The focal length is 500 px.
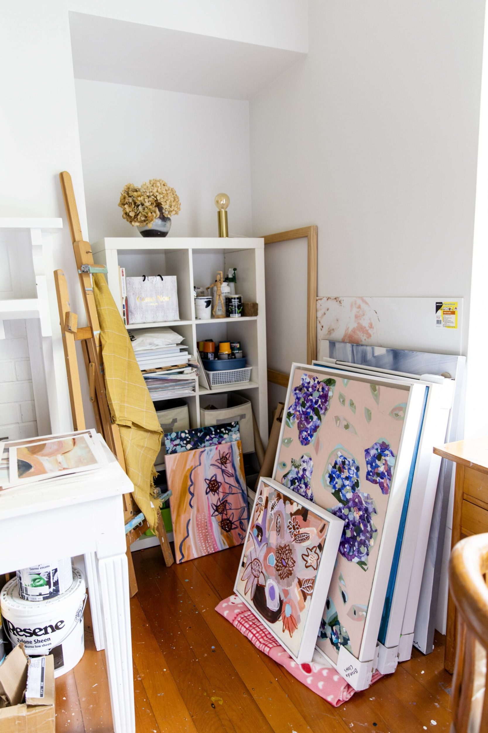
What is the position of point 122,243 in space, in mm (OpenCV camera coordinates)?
(-528, -532, 2170)

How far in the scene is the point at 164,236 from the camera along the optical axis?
7.73ft

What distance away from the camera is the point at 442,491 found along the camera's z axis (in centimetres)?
168

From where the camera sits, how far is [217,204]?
251 cm

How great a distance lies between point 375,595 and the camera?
153 centimetres

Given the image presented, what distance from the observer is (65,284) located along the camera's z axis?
69.5 inches

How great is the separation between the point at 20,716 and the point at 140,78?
2.60 m

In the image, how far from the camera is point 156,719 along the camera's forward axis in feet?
4.85

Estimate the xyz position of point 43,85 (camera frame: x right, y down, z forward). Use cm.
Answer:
(-75, -105, 187)

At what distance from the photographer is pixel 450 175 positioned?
160 centimetres

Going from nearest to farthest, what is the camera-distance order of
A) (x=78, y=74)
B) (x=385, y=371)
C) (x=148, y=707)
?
1. (x=148, y=707)
2. (x=385, y=371)
3. (x=78, y=74)

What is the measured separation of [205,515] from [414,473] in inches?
43.8

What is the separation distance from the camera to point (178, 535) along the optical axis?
2.29 metres

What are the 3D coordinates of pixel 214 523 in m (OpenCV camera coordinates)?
(-0.14, 0.74, 2.36)

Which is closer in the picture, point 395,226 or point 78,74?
point 395,226

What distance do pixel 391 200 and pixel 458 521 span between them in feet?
3.71

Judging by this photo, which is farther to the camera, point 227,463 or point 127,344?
point 227,463

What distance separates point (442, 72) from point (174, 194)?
1.18 meters

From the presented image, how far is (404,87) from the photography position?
174cm

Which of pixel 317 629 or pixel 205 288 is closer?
pixel 317 629

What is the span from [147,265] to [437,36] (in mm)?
1639

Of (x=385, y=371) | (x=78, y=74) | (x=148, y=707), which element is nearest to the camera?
(x=148, y=707)

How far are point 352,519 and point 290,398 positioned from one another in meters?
0.59
